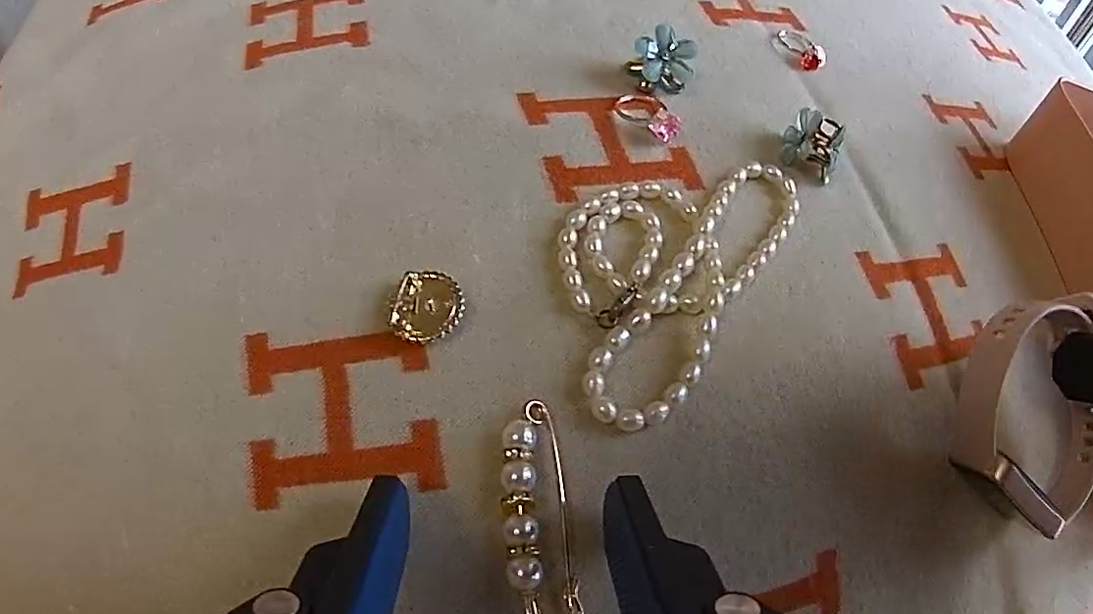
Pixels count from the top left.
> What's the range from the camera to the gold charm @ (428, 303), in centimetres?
About 14.6 centimetres.
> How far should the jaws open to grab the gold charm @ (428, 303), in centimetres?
About 1.7 centimetres.
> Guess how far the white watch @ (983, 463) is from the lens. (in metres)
About 0.123 metres.
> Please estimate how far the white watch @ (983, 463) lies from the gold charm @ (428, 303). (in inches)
About 6.2 inches.
